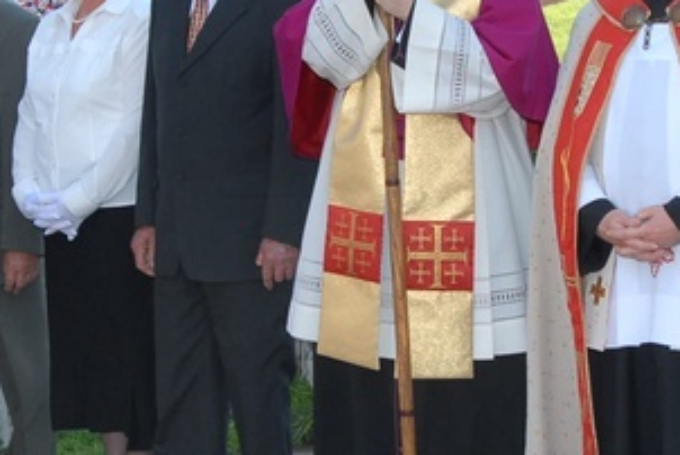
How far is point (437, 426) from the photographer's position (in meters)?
5.37

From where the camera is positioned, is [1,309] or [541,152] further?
[1,309]

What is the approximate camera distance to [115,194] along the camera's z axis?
6142mm

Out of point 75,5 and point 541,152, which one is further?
point 75,5

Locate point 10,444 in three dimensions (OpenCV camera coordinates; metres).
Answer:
(-1.13, 0.74, 6.86)

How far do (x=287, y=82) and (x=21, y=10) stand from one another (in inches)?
55.2

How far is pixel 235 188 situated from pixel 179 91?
34cm

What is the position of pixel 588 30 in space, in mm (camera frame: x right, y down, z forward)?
(655, -518, 5202)

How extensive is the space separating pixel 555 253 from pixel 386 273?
1.55ft

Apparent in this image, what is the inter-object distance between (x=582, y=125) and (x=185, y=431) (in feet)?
5.49

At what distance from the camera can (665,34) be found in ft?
16.7

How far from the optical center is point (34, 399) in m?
6.63

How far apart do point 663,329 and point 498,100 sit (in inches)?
29.9

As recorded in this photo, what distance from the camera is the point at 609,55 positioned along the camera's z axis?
16.8 feet

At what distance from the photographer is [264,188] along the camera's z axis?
5824 millimetres

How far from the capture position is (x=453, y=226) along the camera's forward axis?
17.4 feet

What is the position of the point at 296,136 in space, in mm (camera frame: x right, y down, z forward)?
(-124, -257, 5606)

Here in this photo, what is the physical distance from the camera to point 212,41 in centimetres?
583

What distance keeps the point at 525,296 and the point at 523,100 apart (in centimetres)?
53

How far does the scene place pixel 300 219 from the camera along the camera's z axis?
18.7 ft

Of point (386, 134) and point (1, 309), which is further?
point (1, 309)
